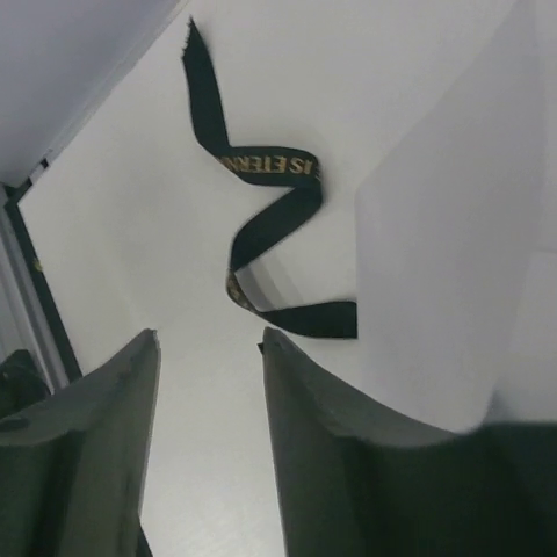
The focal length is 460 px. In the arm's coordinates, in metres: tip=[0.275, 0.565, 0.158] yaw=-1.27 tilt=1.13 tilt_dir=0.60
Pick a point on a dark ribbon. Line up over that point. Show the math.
Dark ribbon: pixel (272, 167)
Going straight down, the gripper lands at: (341, 344)
Offset right in the image ≈ -0.034 m
Offset up in the image ≈ 0.112 m
Image right, in the arm's axes = (cos(yaw), sin(yaw)) = (cos(-1.27), sin(-1.27)) = (0.296, -0.955)
Image up, in the arm's axes = (-sin(yaw), cos(yaw)) = (0.955, 0.296)
Move = offset right * image right + offset up * image up = -0.034 * (0.296, -0.955) + 0.112 * (0.955, 0.296) = (0.097, 0.066) m
Goal = tip + move = (0.275, 0.565) + (0.097, 0.066) = (0.372, 0.631) m
Distance to move = sqrt(0.097^2 + 0.066^2) = 0.117 m
Lined up before moving (within 0.02 m)? 0.117 >= 0.02, so no
